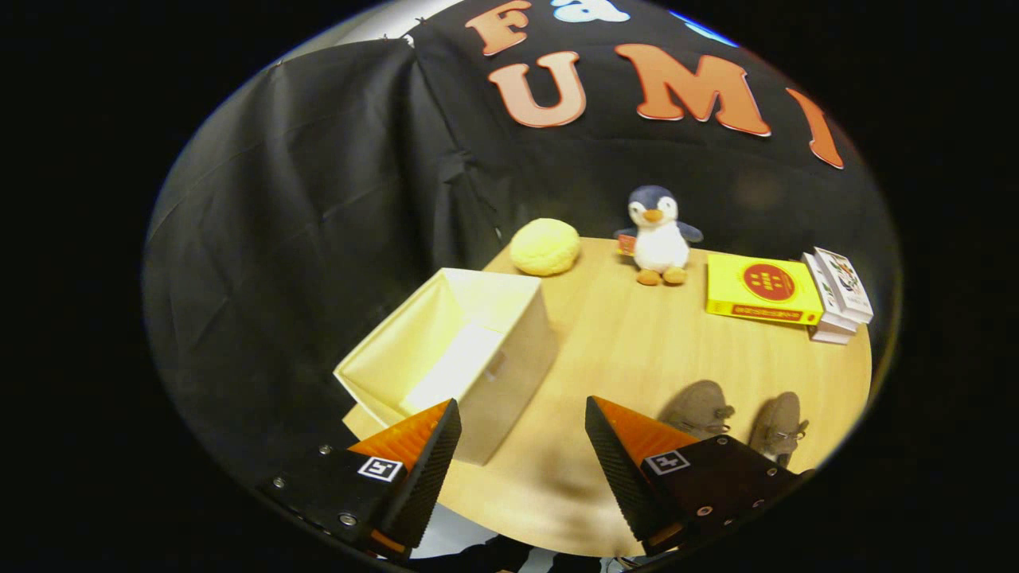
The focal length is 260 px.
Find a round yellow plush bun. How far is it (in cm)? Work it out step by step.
Pixel: (546, 239)
Opposite edges: (510, 247), (579, 247)
Apparent span = 579 - 510 = 69 px
Real span ≈ 15.8 cm
Distance from the camera = focal length · real span / apparent span = 260 · 15.8 / 69 = 59.5 cm
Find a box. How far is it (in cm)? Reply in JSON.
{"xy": [462, 347], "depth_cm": 46.3}
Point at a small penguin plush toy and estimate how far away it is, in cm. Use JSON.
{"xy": [663, 233], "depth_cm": 45.6}
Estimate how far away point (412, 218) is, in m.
0.825
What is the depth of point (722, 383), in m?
0.287
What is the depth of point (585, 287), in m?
0.552
